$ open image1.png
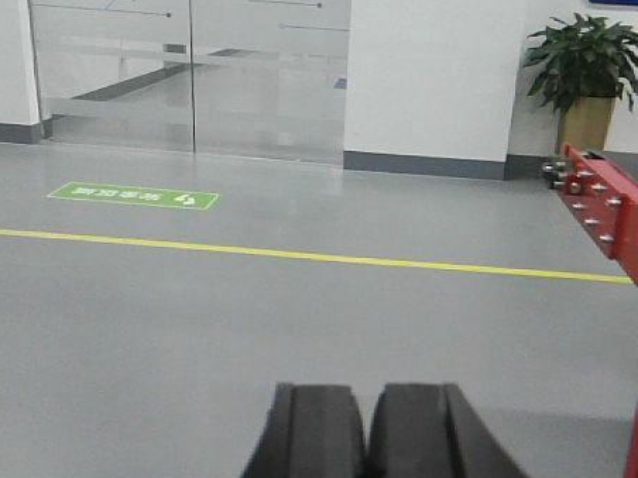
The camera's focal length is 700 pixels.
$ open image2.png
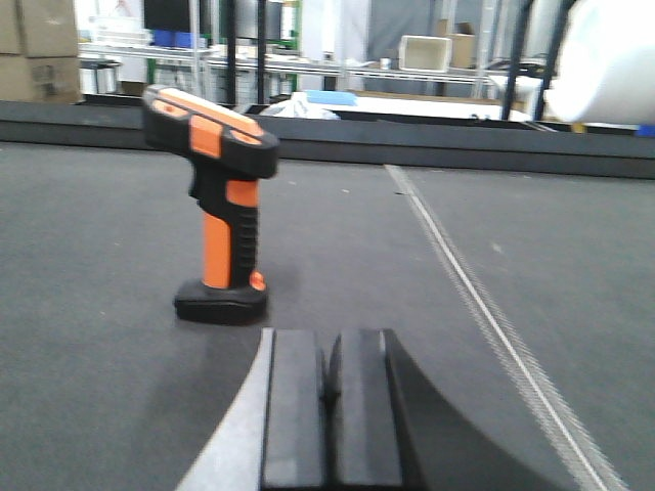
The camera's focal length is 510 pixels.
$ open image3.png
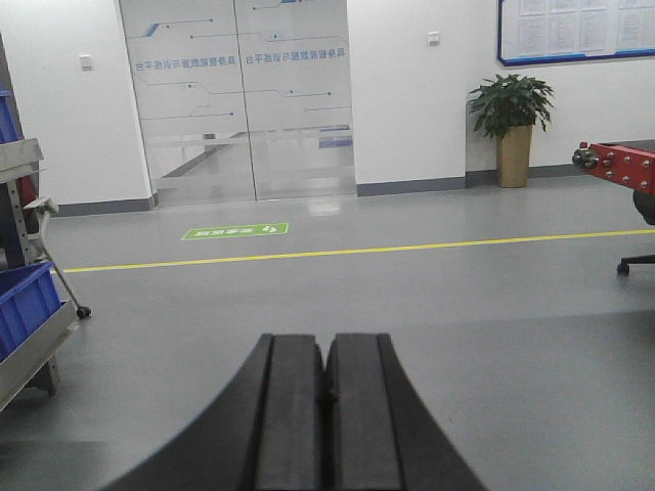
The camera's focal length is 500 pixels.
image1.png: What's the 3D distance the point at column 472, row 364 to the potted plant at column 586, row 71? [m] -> roughly 2.33m
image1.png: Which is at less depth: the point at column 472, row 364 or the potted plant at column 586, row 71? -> the point at column 472, row 364
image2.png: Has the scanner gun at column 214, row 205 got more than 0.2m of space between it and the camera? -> yep
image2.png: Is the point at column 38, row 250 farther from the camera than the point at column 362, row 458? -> yep
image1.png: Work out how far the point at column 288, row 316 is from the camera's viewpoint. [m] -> roughly 2.23m
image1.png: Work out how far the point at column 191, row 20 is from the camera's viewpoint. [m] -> roughly 3.95m
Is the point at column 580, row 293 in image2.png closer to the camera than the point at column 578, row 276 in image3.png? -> yep
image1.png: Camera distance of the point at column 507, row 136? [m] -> roughly 3.96m
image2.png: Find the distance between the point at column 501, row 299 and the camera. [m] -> roughly 0.51m
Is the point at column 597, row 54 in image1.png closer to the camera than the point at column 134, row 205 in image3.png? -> yep
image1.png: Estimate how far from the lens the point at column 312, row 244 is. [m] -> roughly 2.86m
